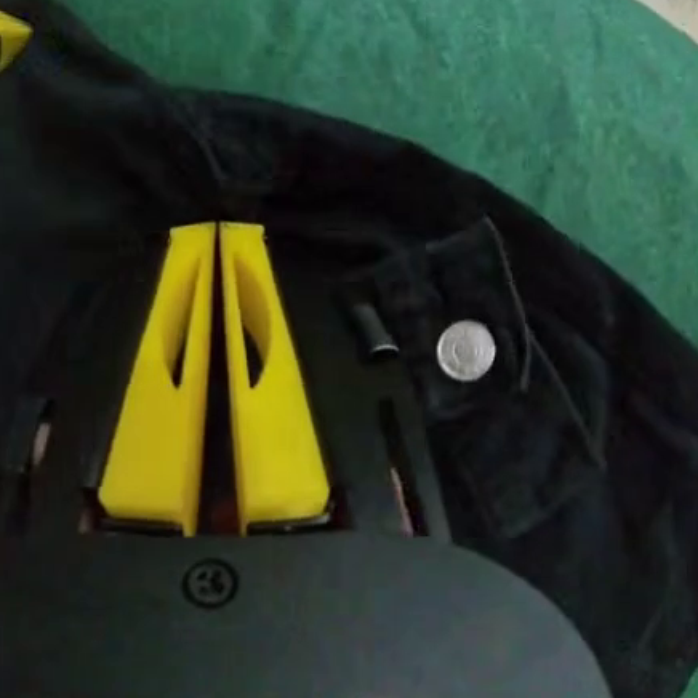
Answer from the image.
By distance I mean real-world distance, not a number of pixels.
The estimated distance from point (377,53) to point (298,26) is 0.038 m.
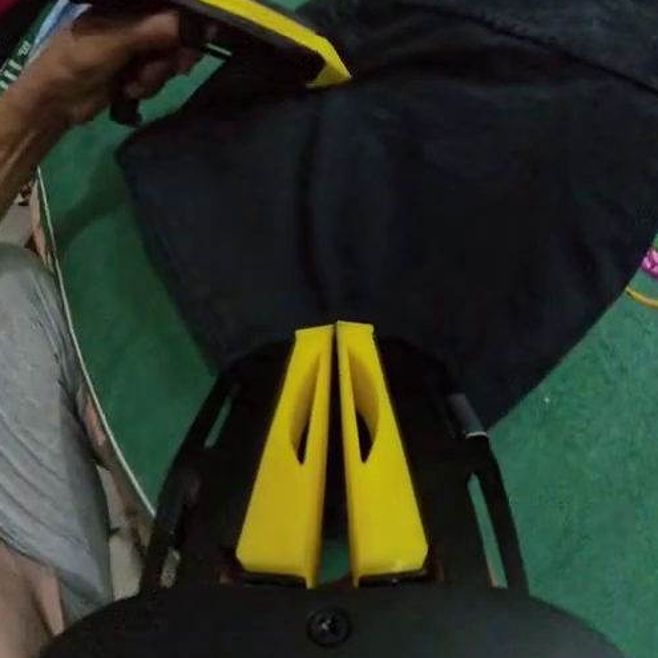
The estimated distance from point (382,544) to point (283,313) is 0.135 m.
